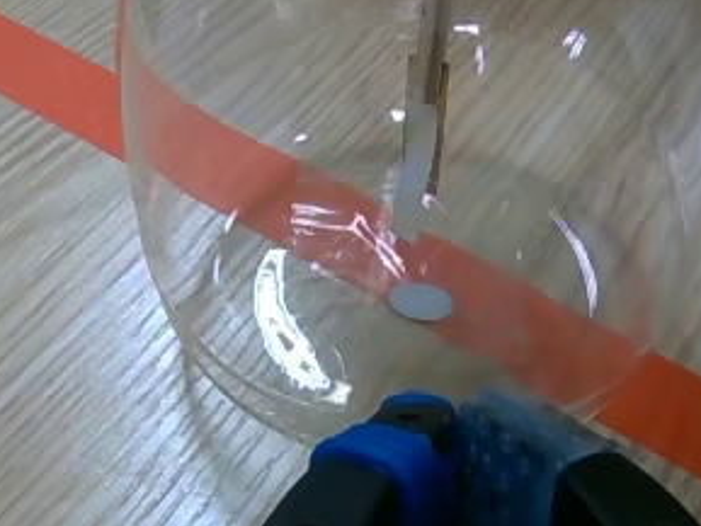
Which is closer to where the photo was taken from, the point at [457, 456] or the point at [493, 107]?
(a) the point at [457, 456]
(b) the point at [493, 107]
a
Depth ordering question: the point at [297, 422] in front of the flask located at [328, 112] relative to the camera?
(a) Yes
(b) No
a
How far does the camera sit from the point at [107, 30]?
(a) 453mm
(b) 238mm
b
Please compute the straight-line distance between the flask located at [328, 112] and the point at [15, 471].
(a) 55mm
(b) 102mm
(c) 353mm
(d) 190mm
b
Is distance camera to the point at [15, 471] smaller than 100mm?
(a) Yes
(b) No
b
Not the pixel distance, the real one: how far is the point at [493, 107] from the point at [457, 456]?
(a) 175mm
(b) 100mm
b
